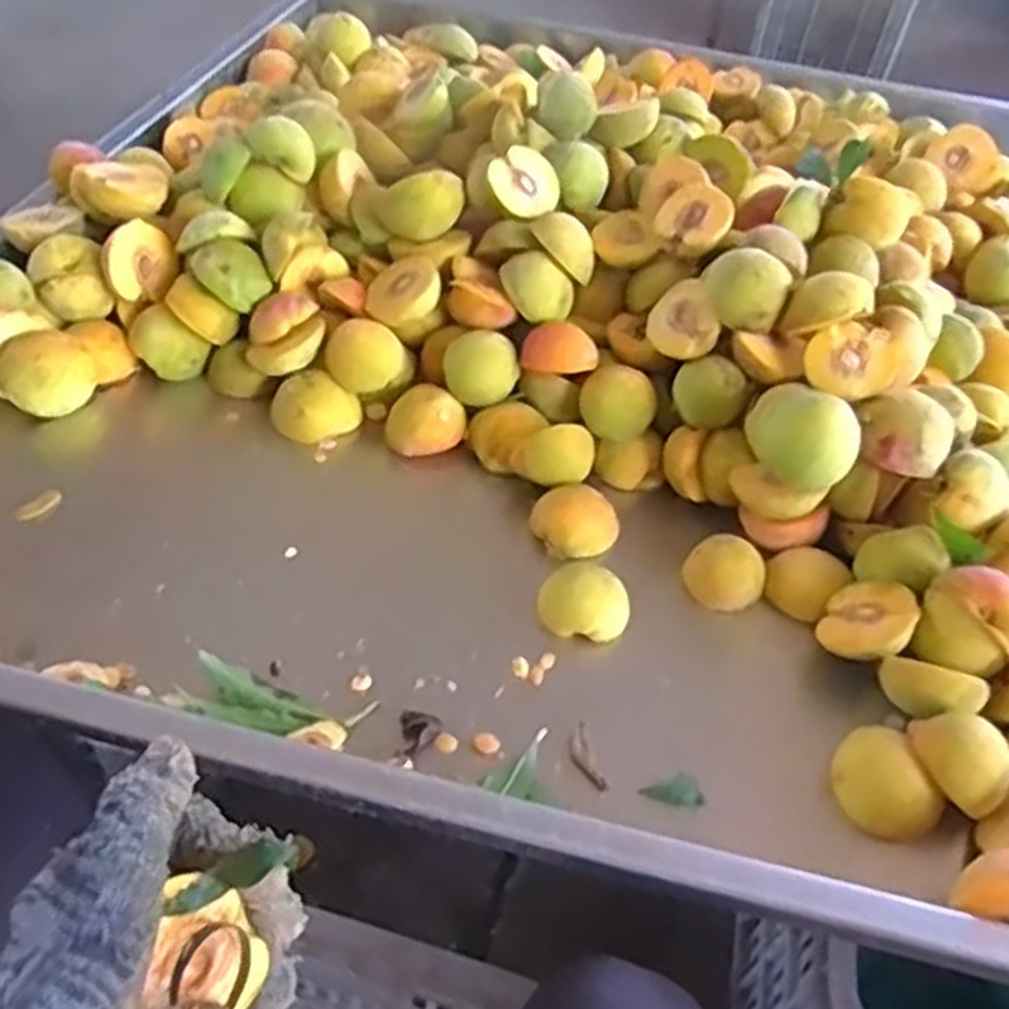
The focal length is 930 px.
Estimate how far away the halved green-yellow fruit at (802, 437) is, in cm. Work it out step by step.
Edges: (743, 433), (861, 433)
True span ≈ 7.7 cm
Apparent span = 861 - 743 = 118 px
Distance = focal length · true span / apparent span = 930 · 7.7 / 118 = 60.7 cm
